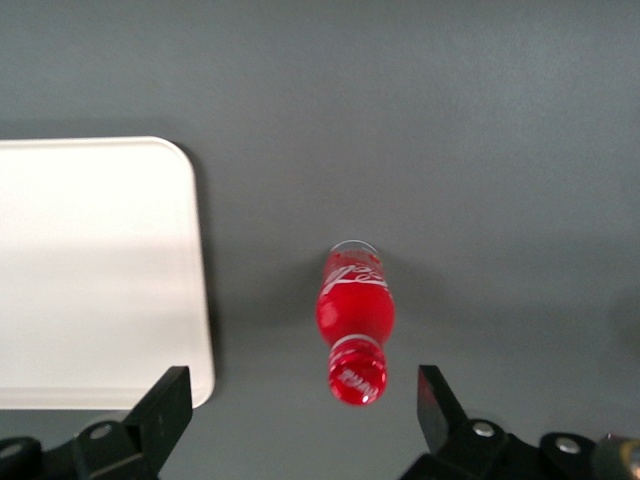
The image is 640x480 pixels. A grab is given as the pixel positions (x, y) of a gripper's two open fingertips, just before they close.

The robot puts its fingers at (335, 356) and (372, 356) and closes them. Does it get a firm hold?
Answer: No

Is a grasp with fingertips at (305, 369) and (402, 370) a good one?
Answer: Yes

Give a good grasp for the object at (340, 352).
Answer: [[307, 355], [400, 345]]

